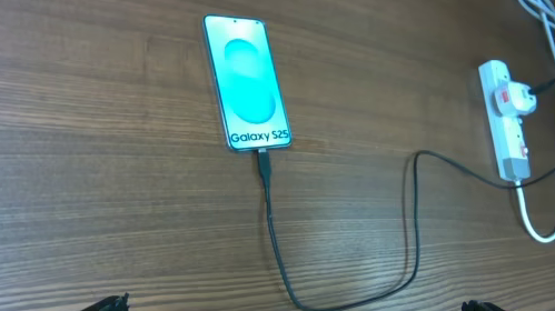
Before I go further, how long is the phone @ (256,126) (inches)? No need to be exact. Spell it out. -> Six inches.
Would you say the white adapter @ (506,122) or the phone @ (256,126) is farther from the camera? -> The white adapter.
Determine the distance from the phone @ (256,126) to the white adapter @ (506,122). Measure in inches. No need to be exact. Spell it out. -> Seventeen inches.
